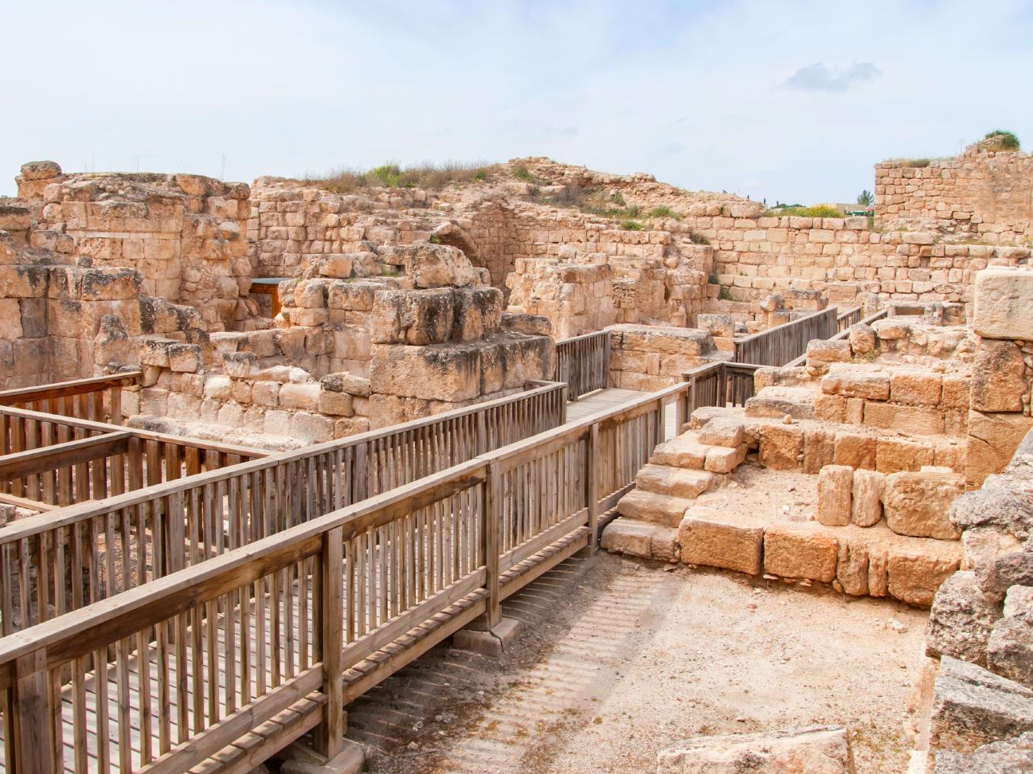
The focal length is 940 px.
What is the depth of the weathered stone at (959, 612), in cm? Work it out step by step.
Edges: (972, 571), (955, 658)
Actual size ≈ 28.5 cm
Size in the image = √((972 − 955)² + (658 − 571)²) = 89 px
Distance from the camera = focal length × actual size ÷ size in the image = 940 × 28.5 ÷ 89 = 301.0 cm
